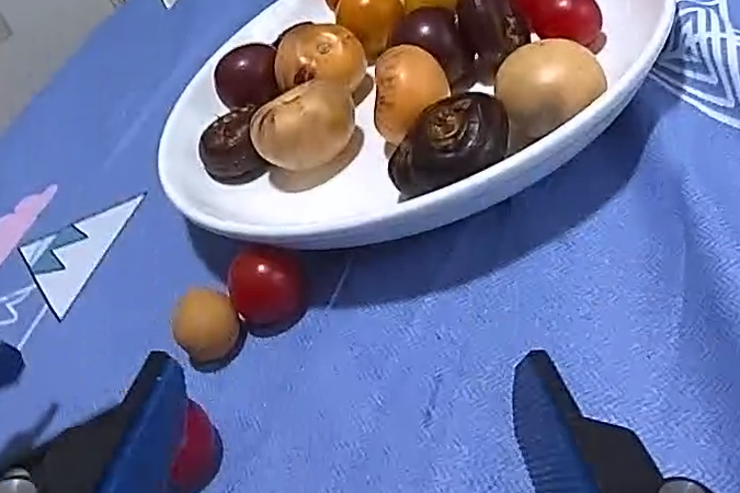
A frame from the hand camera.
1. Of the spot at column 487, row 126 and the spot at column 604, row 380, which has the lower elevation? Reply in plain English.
Of the spot at column 487, row 126 and the spot at column 604, row 380, the spot at column 604, row 380 is lower.
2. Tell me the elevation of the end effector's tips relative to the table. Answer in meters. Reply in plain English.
The fingertips are 0.074 meters off the table.
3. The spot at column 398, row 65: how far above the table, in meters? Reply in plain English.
Measured up from the table, the spot at column 398, row 65 is at 0.043 meters.
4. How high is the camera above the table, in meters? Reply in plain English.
The camera is 0.176 meters above the table.
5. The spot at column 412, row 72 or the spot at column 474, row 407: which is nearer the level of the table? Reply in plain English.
Of the spot at column 412, row 72 and the spot at column 474, row 407, the spot at column 474, row 407 is lower.
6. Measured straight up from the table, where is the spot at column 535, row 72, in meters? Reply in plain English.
Measured up from the table, the spot at column 535, row 72 is at 0.038 meters.
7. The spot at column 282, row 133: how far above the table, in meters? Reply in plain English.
Relative to the table, the height of the spot at column 282, row 133 is 0.037 meters.
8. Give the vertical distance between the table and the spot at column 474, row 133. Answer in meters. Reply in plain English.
Relative to the table, the height of the spot at column 474, row 133 is 0.034 meters.
